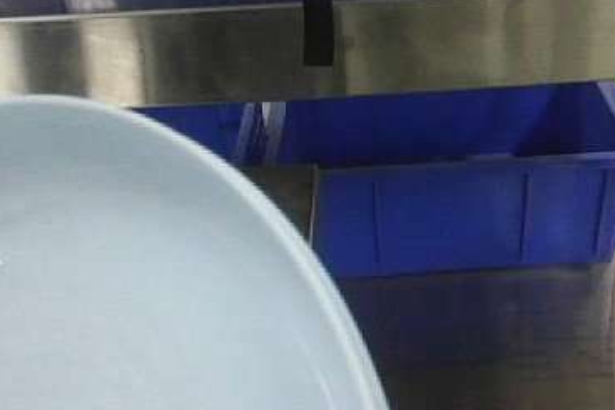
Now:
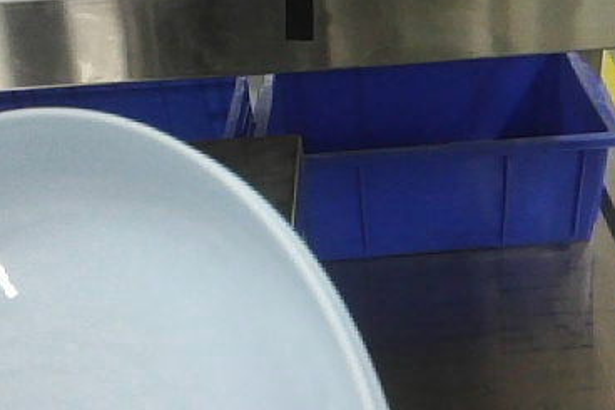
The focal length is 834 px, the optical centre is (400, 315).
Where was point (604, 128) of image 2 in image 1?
out of view
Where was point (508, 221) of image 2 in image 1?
[528, 241]
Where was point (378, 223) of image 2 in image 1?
[393, 241]
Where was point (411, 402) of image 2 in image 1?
out of view
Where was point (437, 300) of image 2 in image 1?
[453, 322]
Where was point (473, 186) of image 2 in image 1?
[492, 205]
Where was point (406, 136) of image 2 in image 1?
[423, 150]
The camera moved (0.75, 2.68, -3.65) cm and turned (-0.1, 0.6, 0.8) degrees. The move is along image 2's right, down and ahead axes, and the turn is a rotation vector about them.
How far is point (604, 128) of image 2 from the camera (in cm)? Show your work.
Match in image 1: out of view, so can't triangulate
Depth by eye ≈ 109.7 cm
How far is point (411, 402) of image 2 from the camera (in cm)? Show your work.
Match in image 1: out of view, so can't triangulate
Depth by eye ≈ 97.5 cm
